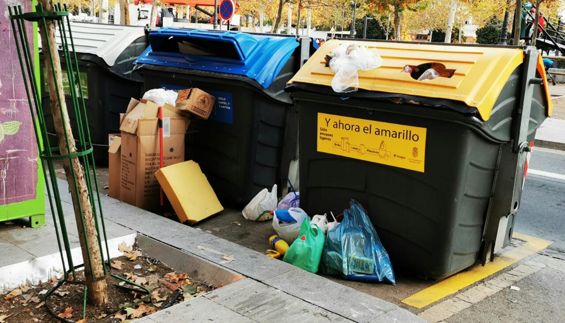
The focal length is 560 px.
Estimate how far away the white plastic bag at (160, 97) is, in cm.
514.5
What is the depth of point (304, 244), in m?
3.846
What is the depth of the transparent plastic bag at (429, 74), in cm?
366.0
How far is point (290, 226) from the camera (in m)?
4.312
